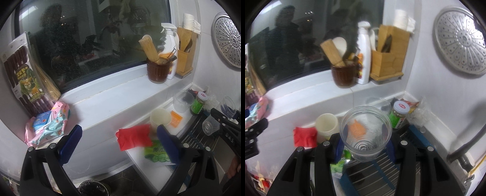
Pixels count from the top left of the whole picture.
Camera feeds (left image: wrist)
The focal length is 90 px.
### Along the viewing direction, how far away is the green snack bag seen at (156, 154)?
1. 0.47m
2. 0.26m
2

### The green snack bag seen at (156, 154) to the red wrapper seen at (133, 139), how far?
1. 0.19m
2. 0.03m
3. 0.05m
4. 0.10m
4

### Going by depth from the camera, is the point at (105, 113) the nearer one relative to the point at (160, 52)?
1. No
2. Yes
2

### Which sits closer to the camera, the red wrapper seen at (133, 139) or the point at (175, 95), in this frame?
1. the red wrapper seen at (133, 139)
2. the point at (175, 95)
1

### Quick one: depth of the point at (56, 150)?
1. 0.02m
2. 0.03m
3. 0.01m
4. 0.06m
4

